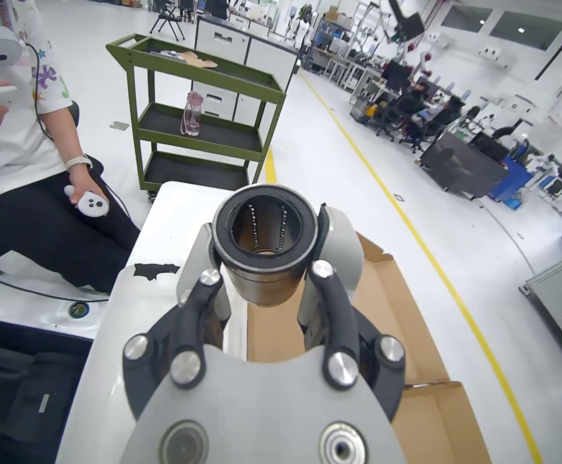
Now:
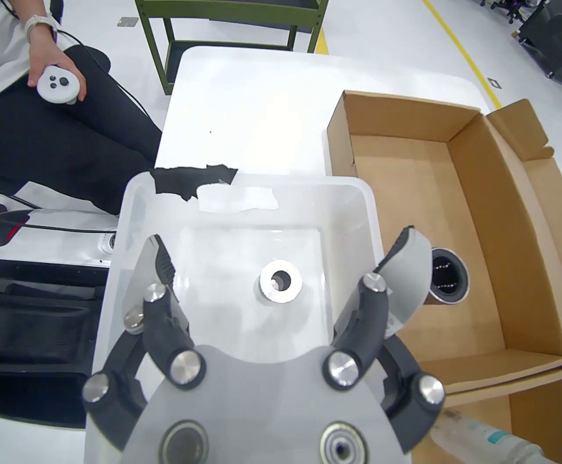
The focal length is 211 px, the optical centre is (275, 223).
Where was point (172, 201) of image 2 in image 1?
[140, 281]
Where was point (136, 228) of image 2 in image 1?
[120, 294]
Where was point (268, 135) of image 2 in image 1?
hidden
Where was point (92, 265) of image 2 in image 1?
[48, 329]
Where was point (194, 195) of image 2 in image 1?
[155, 277]
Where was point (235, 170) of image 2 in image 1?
[179, 267]
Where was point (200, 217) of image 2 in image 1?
[154, 291]
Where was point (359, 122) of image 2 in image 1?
hidden
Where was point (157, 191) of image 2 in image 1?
[134, 275]
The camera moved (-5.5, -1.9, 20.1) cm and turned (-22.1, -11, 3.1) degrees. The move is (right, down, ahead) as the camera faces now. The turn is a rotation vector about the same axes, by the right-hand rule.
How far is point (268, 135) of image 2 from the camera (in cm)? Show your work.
In image 1: hidden, so can't triangulate
Estimated depth: about 30.5 cm
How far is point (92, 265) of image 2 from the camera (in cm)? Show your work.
In image 1: (48, 329)
Lens distortion: too large to triangulate
Estimated depth: about 43.5 cm
